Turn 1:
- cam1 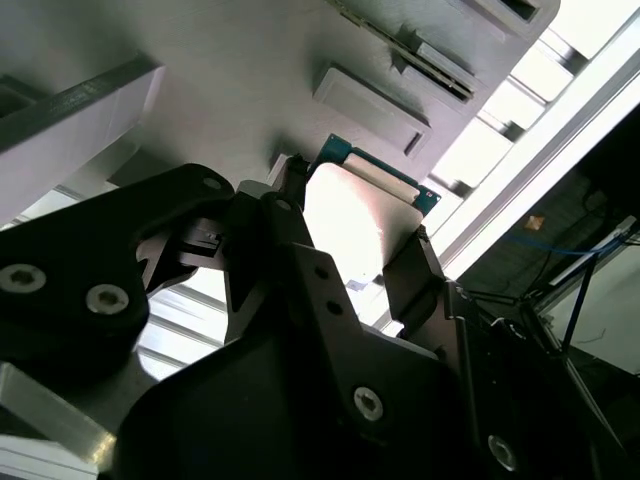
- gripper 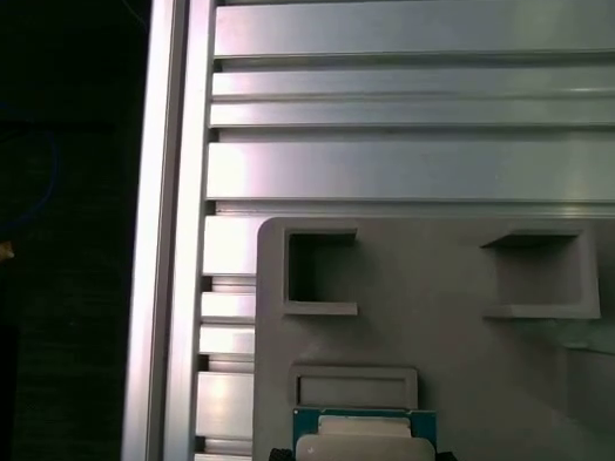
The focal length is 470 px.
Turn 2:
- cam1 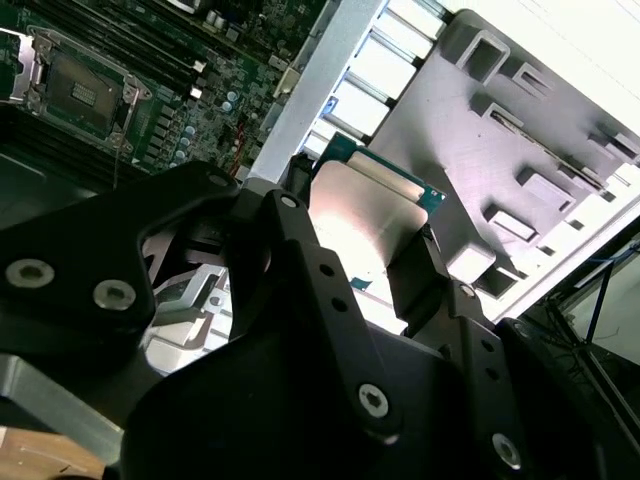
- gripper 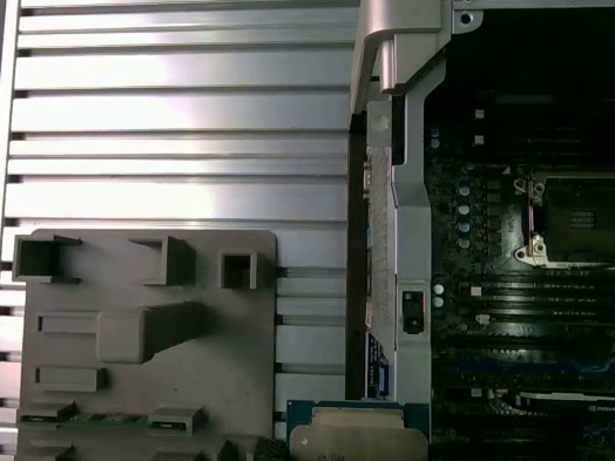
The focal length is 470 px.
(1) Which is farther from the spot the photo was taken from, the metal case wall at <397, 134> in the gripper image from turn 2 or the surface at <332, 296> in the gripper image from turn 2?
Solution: Checking the metal case wall at <397, 134> in the gripper image from turn 2 against the surface at <332, 296> in the gripper image from turn 2, the farther from the camera turns out to be the surface at <332, 296> in the gripper image from turn 2.
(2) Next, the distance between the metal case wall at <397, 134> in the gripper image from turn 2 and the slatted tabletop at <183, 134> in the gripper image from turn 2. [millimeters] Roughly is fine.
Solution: The estimated distance from the slatted tabletop at <183, 134> in the gripper image from turn 2 to the metal case wall at <397, 134> in the gripper image from turn 2 is 230 mm.
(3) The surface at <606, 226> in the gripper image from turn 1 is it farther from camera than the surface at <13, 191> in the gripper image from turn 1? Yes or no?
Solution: No
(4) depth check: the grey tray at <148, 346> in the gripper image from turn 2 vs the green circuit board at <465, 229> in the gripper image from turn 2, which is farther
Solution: Between the grey tray at <148, 346> in the gripper image from turn 2 and the green circuit board at <465, 229> in the gripper image from turn 2, the more distant from the lens is the green circuit board.
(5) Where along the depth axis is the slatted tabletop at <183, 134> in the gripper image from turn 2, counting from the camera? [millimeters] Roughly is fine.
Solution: The camera is separated from the slatted tabletop at <183, 134> in the gripper image from turn 2 by 409 mm.
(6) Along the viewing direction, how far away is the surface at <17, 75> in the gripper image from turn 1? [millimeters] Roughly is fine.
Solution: Looking through the camera, the surface at <17, 75> in the gripper image from turn 1 is about 1171 mm away.
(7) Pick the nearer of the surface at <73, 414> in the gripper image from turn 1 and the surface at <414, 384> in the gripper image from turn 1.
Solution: Between the surface at <73, 414> in the gripper image from turn 1 and the surface at <414, 384> in the gripper image from turn 1, the one more in the foreground is the surface at <414, 384> in the gripper image from turn 1.
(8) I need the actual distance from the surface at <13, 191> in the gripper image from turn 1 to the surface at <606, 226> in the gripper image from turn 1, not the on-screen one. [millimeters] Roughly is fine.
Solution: The straight-line distance between the surface at <13, 191> in the gripper image from turn 1 and the surface at <606, 226> in the gripper image from turn 1 is 1253 mm.
